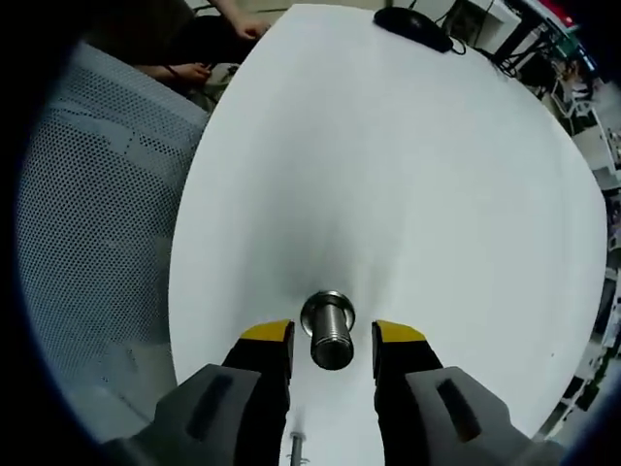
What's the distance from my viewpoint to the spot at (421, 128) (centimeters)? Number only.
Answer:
15.3
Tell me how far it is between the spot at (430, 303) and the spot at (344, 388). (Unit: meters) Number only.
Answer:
0.105
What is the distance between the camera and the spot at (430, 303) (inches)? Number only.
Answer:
5.7
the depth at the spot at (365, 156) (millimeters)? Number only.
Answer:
152
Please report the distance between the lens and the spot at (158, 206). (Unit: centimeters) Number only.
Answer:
15.0
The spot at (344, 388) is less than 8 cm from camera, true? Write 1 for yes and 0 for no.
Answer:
0
